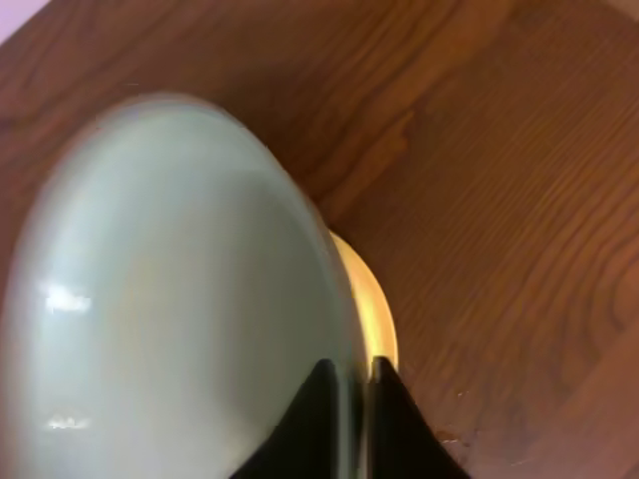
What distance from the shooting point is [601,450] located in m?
0.232

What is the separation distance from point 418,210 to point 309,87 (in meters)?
0.132

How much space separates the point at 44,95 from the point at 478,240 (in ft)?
1.267

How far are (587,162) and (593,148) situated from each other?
0.038ft

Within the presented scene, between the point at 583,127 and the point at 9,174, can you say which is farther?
the point at 9,174

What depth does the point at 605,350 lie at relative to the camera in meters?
0.244

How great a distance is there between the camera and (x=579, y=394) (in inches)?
9.49

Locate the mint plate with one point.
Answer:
(179, 293)

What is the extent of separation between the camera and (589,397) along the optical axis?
0.786ft

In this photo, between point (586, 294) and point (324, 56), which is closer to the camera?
point (586, 294)

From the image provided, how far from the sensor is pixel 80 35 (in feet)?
1.326

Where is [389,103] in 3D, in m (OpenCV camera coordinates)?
(0.053, -0.102, 0.318)

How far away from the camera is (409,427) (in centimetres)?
6.6

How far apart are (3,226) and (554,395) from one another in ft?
1.383

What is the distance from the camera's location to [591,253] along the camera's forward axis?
0.853ft

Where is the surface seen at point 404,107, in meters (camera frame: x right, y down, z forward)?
(0.063, -0.098, 0.315)

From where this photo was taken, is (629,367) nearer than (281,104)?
Yes

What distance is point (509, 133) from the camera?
0.293 meters
